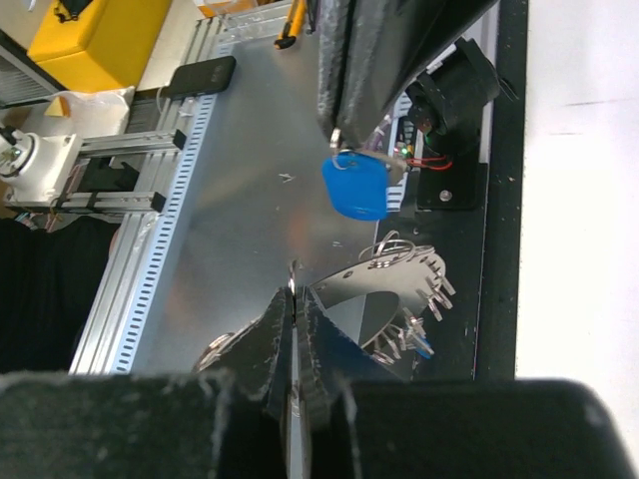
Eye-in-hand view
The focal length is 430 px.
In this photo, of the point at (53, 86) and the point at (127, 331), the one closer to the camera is the point at (127, 331).
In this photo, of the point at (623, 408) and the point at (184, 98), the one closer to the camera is the point at (623, 408).
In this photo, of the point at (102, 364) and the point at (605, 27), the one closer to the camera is the point at (605, 27).
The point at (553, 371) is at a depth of 431 millimetres.
